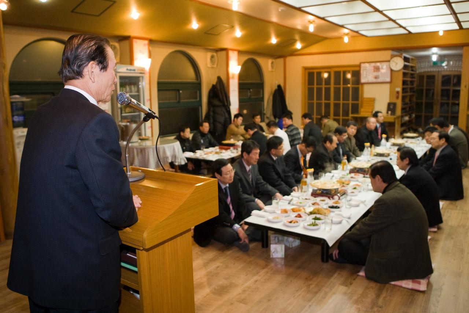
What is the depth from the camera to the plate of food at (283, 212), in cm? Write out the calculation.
Edges: (276, 211), (291, 212)
Real size parallel to the image plane ≈ 15.6 cm
Size in the image = √((291 − 276)² + (212 − 211)²) = 15 px
Focal length ≈ 380 px
Distance from the camera = focal length × real size / size in the image = 380 × 15.6 / 15 = 395.2 cm
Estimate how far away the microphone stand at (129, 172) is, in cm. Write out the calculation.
Edges: (144, 115), (137, 181)
Real size parallel to the image plane ≈ 38.9 cm
Size in the image = √((144 − 137)² + (181 − 115)²) = 66 px
Distance from the camera = focal length × real size / size in the image = 380 × 38.9 / 66 = 224.0 cm
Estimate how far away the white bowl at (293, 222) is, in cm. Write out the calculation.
Edges: (284, 222), (300, 222)
Real size parallel to the image plane ≈ 16.0 cm
Size in the image = 300 − 284 = 16 px
Distance from the camera = focal length × real size / size in the image = 380 × 16.0 / 16 = 380.0 cm
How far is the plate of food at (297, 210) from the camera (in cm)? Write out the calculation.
Edges: (290, 209), (304, 209)
Real size parallel to the image plane ≈ 14.2 cm
Size in the image = 304 − 290 = 14 px
Distance from the camera = focal length × real size / size in the image = 380 × 14.2 / 14 = 385.4 cm
